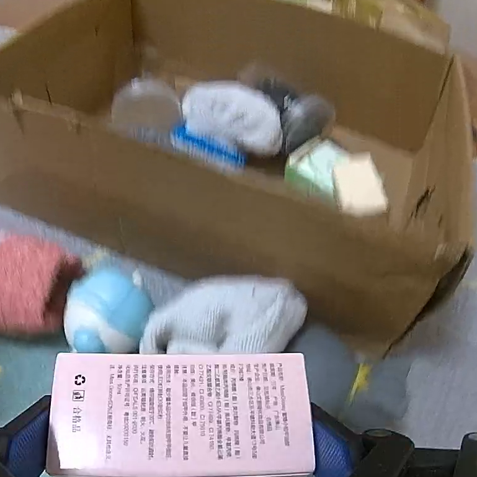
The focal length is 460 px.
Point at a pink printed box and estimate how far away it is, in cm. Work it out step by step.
Location: (182, 412)
Edges: (49, 420), (312, 420)
Apparent size = 312 - 49 = 263 px
Physical size ~ 6.9 cm
Distance = focal length * physical size / apparent size = 460 * 6.9 / 263 = 12.1 cm
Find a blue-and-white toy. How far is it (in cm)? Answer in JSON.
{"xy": [107, 312], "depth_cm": 22.1}
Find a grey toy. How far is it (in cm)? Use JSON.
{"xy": [327, 365], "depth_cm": 20.7}
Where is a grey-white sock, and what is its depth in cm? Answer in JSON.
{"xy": [228, 312], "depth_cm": 19.5}
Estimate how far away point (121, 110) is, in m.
0.310
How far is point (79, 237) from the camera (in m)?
0.295
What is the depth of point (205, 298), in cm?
19.9
